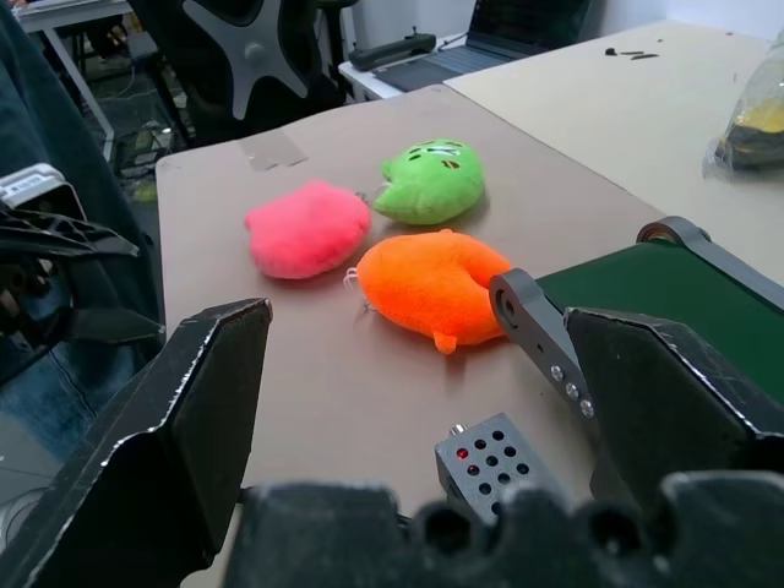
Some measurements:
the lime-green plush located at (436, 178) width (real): 9.3 centimetres
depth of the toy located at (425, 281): 30.4 centimetres
